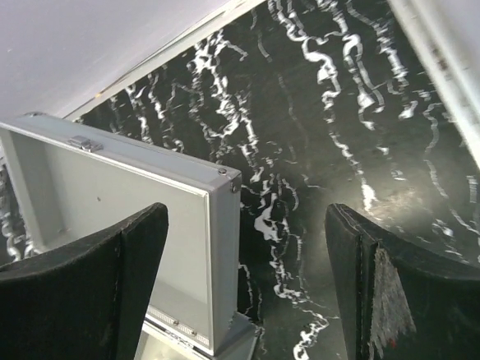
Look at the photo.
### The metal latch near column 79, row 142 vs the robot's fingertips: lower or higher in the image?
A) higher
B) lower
A) higher

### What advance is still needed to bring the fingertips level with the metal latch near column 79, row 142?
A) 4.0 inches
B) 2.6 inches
A) 4.0 inches

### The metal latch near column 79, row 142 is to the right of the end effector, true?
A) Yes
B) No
B) No

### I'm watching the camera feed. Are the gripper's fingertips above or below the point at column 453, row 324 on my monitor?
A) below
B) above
B) above

